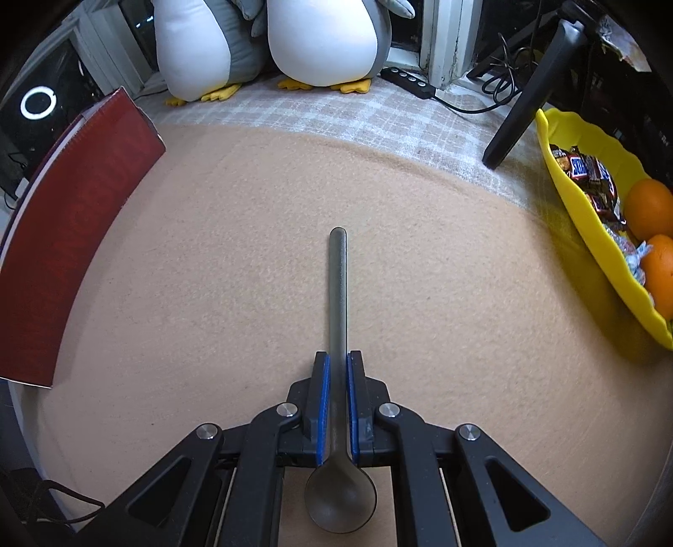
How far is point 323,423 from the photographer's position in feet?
0.249

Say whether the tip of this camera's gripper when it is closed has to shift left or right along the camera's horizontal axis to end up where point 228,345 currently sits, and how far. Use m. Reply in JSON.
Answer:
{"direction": "left", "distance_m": 0.063}

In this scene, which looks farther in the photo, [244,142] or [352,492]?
[244,142]

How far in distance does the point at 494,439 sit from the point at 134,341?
0.238 m

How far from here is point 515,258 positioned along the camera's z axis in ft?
0.443

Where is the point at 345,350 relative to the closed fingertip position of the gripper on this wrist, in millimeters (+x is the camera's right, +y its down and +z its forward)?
(2, -8, -3)

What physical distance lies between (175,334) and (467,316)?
0.174m

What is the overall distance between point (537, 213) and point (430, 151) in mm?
95

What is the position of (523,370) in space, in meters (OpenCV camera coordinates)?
(0.104, 0.044, 0.114)

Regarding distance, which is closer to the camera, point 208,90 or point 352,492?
point 352,492

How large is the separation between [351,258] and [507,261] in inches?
3.84

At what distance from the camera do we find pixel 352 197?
158 mm

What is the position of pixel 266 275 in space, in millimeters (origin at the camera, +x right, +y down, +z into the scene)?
(-41, -10, 146)

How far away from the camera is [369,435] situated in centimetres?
7.1

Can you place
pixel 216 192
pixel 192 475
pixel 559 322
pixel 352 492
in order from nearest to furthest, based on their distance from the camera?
pixel 192 475 < pixel 352 492 < pixel 559 322 < pixel 216 192

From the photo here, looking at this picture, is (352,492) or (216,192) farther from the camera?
(216,192)

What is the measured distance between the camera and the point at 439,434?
0.069 meters

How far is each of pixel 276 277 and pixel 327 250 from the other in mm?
33

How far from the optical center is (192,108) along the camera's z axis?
241 mm

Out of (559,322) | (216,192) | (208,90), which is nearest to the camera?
(559,322)

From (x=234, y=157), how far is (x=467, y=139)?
19.8 centimetres

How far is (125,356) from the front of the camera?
139 mm

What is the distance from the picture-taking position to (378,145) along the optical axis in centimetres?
17.4

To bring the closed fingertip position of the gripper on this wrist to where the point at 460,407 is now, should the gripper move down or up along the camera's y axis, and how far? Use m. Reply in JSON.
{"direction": "down", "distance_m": 0.022}

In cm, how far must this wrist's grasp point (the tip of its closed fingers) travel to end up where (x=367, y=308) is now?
3.2

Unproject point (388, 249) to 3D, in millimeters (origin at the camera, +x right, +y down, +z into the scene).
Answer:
(29, -24, 144)

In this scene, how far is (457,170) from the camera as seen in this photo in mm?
160
